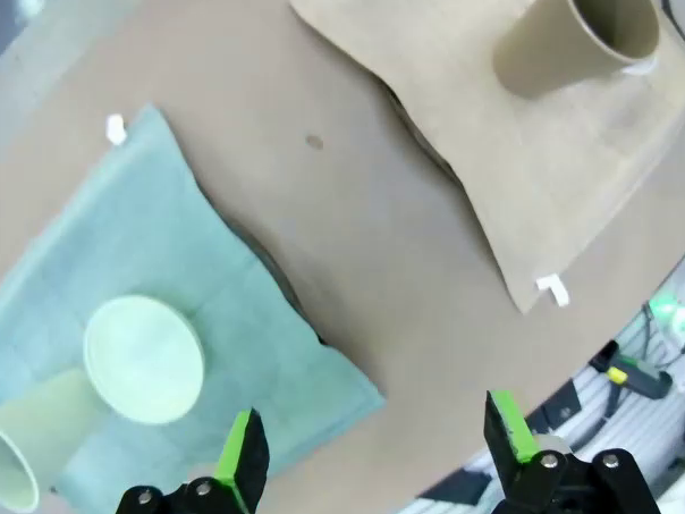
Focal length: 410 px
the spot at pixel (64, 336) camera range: 36 cm
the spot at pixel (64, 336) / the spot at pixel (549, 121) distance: 54 cm
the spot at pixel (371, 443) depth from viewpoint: 39 cm
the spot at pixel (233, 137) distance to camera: 35 cm
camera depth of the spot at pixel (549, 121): 35 cm
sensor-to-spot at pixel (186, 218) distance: 34 cm
